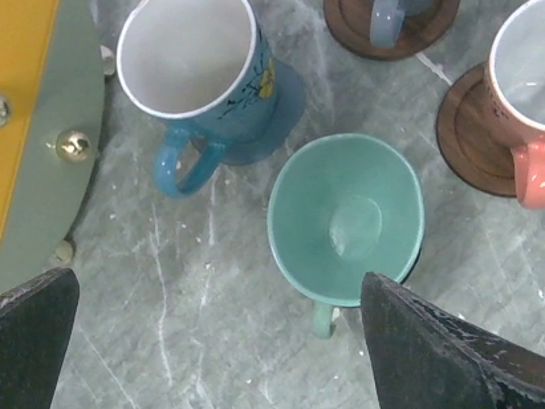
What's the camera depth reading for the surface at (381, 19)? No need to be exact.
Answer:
Approx. 11in.
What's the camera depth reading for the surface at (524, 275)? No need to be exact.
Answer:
Approx. 13in.
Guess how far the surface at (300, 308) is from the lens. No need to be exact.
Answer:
Approx. 14in.
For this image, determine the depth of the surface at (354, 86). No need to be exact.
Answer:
Approx. 14in.
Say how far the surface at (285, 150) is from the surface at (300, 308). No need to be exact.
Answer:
Approx. 4in.
